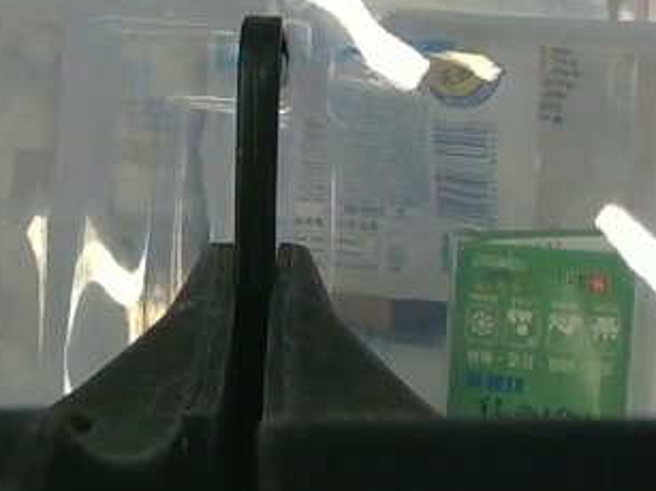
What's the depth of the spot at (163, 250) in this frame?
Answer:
approx. 210 mm
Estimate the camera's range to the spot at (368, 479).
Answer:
approx. 34 mm
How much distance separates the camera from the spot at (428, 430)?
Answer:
approx. 35 mm
